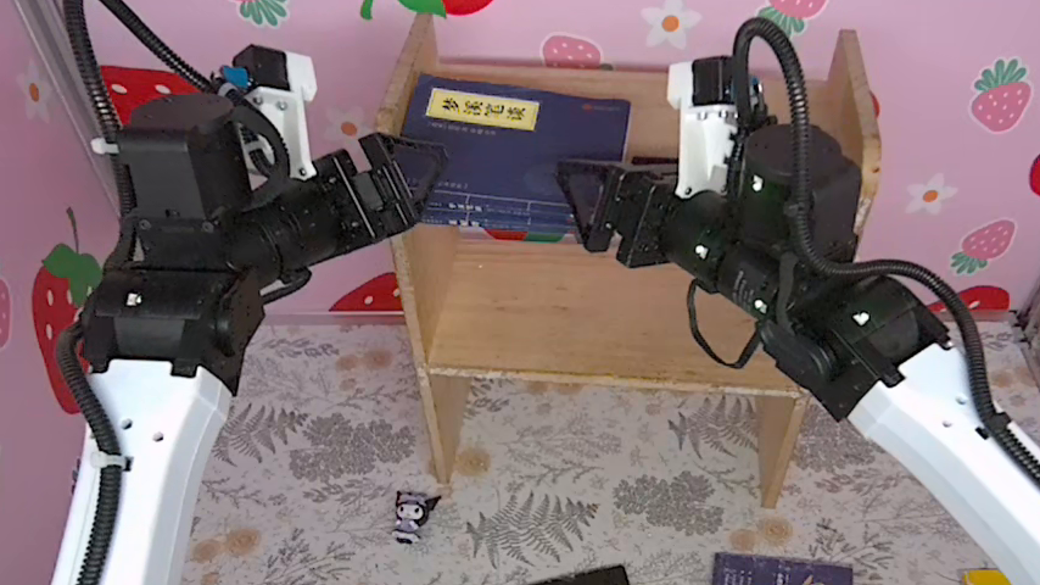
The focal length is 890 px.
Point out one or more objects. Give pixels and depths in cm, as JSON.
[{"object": "Kuromi toy figurine", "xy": [409, 512], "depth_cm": 100.9}]
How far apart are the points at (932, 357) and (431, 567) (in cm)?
63.6
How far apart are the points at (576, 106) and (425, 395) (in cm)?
34.5
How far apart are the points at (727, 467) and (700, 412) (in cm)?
9.0
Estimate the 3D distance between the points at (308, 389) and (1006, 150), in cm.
92.4
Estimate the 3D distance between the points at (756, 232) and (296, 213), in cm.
30.0
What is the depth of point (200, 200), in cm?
50.6
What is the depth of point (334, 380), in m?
1.180
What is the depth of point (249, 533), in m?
1.031
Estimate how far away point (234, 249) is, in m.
0.555
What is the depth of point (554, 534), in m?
1.027
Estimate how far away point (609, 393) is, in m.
1.157
